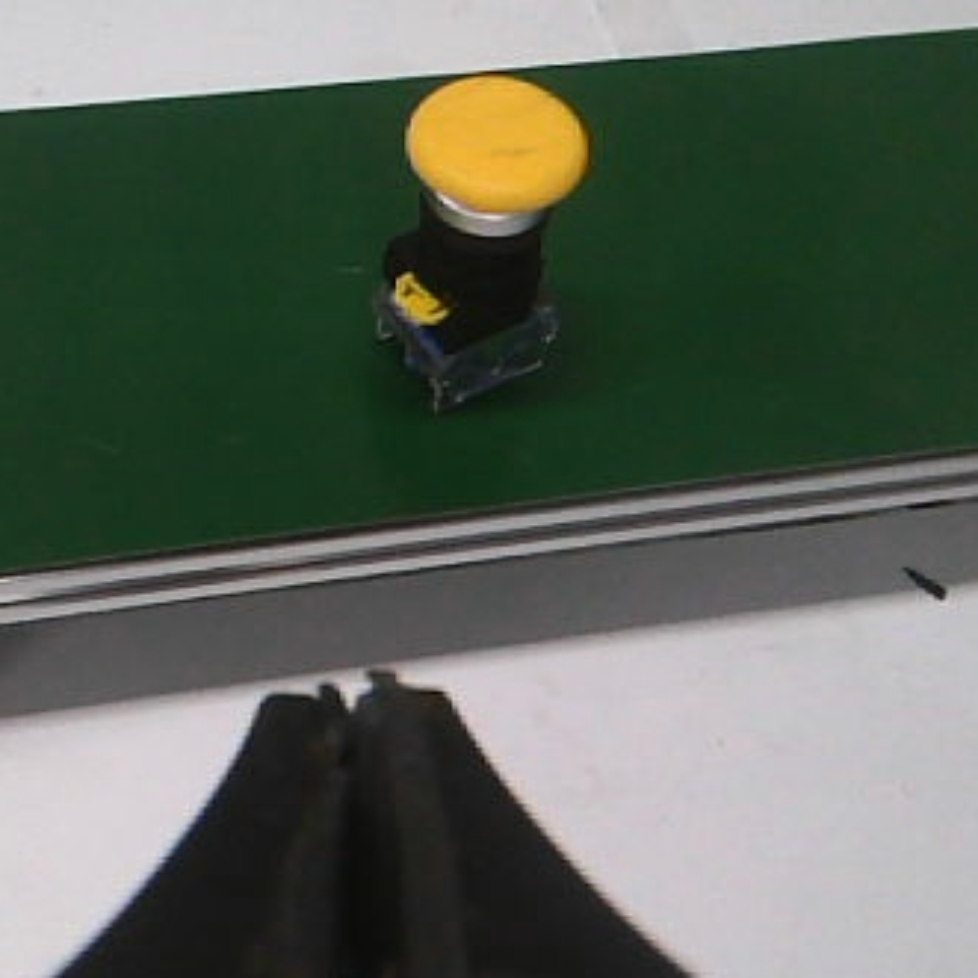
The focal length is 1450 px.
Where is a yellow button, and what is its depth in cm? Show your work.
Position in the image: (497, 143)
Edges: (406, 143), (586, 143)
Size in the image = 586 - 406 = 180 px
Real size ~ 3.8 cm
Depth = focal length * real size / size in the image = 1450 * 3.8 / 180 = 30.6 cm
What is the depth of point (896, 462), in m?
0.35
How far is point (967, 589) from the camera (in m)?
0.41
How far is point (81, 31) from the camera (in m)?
0.53
